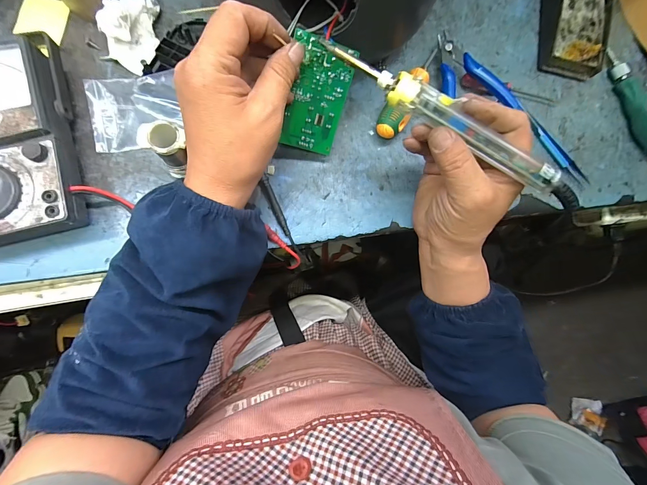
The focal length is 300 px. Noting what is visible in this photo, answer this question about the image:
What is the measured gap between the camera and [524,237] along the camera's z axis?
3.907 feet

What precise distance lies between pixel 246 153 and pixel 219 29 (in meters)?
0.075

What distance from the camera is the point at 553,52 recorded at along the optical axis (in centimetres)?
36.4

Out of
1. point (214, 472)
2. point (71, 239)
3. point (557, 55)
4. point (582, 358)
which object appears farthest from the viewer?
point (582, 358)

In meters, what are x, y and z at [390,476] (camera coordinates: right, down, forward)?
(0.045, 0.156, 0.203)

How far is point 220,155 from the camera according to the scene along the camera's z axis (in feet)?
0.709

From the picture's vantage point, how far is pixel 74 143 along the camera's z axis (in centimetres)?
29.9

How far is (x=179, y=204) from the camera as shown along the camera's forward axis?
222mm

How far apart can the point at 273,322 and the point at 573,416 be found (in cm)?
138.0

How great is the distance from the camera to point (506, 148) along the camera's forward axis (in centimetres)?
23.3

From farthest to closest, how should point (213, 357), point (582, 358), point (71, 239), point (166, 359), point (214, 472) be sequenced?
point (582, 358)
point (213, 357)
point (71, 239)
point (166, 359)
point (214, 472)

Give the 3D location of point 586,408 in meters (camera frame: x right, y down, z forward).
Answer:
(1.037, 0.652, 1.195)

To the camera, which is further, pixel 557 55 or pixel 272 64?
pixel 557 55

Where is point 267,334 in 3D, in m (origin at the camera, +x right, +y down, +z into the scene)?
(-0.088, 0.146, 0.482)

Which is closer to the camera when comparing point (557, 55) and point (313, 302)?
point (557, 55)

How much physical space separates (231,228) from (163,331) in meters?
0.103

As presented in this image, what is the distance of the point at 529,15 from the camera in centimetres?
37.9

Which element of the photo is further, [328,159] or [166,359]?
[328,159]

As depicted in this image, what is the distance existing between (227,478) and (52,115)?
331 mm

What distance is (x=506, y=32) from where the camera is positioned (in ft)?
1.223

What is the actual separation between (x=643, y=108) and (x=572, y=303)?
3.560 ft

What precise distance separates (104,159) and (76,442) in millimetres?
246

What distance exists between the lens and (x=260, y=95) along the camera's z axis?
21.6 centimetres
